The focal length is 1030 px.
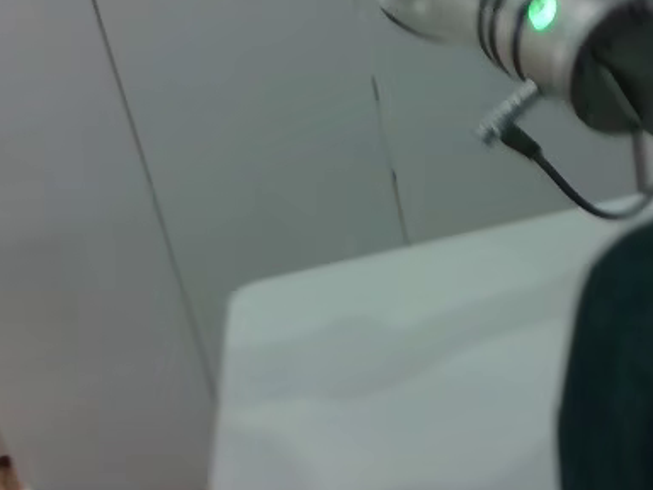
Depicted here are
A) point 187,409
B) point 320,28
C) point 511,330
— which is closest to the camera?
point 511,330

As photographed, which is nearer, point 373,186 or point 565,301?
point 565,301

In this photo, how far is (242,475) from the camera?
557mm

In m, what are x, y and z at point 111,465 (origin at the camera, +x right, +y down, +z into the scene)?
(-0.390, 0.401, 1.893)

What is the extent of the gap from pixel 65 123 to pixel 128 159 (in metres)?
0.11

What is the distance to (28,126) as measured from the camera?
64.06 inches

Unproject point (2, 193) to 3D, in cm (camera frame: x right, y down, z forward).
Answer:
(-51.3, -8.2, 167.9)

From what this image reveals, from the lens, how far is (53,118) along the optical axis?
161.8cm

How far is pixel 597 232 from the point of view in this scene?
78.9cm

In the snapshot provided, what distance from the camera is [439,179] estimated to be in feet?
5.28

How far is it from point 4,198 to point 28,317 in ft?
0.71

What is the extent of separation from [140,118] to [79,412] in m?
0.57

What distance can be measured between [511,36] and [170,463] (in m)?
1.56

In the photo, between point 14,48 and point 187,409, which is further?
point 187,409

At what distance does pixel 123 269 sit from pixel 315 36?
509 millimetres

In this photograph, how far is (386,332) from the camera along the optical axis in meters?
0.70

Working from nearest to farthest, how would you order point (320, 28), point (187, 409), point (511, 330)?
point (511, 330), point (320, 28), point (187, 409)

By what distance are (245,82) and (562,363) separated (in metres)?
1.04

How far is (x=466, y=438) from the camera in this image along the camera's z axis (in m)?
0.55

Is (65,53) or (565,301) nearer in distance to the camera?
(565,301)

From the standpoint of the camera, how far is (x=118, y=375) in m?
1.81

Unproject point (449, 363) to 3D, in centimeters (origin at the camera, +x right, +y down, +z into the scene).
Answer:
(7.7, 7.4, 63.7)

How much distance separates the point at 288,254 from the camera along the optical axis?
1.68m
